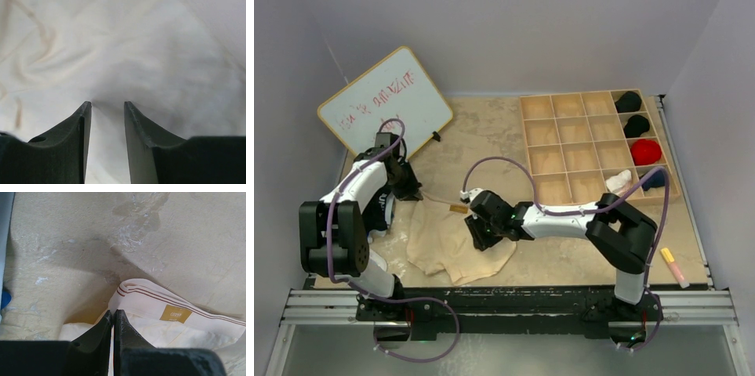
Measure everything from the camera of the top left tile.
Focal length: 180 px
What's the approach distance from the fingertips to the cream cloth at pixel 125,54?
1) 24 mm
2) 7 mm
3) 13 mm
1
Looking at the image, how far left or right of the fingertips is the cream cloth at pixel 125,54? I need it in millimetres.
right by 14 mm
